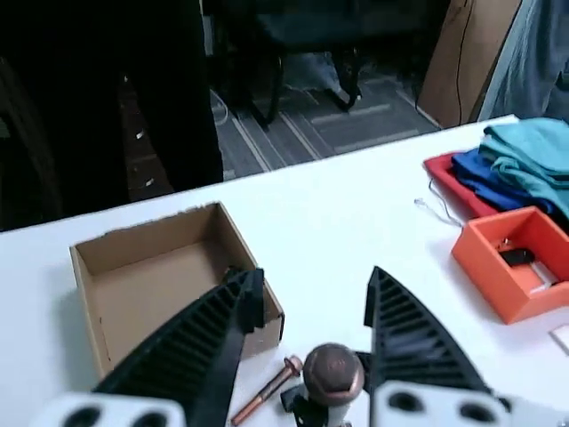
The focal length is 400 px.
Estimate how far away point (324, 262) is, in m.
0.466
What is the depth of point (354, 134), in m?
1.981
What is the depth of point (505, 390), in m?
0.376
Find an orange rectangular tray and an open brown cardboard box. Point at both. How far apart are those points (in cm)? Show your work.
Orange rectangular tray: at (480, 271), depth ≈ 44.7 cm
Open brown cardboard box: at (151, 239), depth ≈ 43.7 cm
Gap across the image ≈ 36.4 cm
Depth gap = 44.7 − 43.7 = 1.0 cm
Total distance = √(gap across the image² + depth gap²) = √(36.4² + 1.0²) = 36.4 cm
